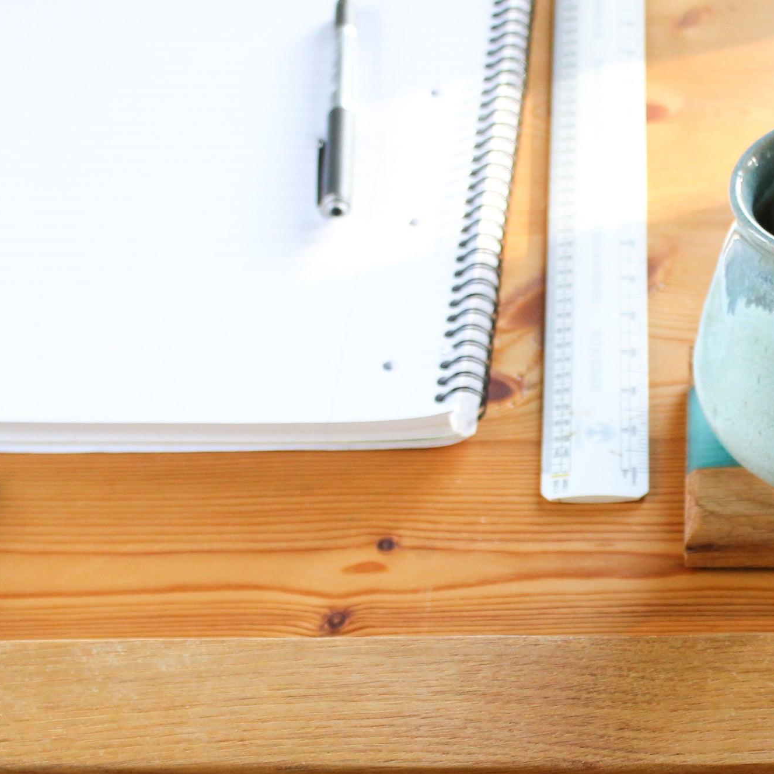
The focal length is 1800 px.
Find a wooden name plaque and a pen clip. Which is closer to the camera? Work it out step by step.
Wooden name plaque: at (370, 747), depth ~ 48.1 cm
Pen clip: at (320, 172), depth ~ 61.5 cm
Depths: 48.1 < 61.5
Closer: wooden name plaque
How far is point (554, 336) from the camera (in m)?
0.585
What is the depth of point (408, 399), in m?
0.560
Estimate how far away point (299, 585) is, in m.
0.550
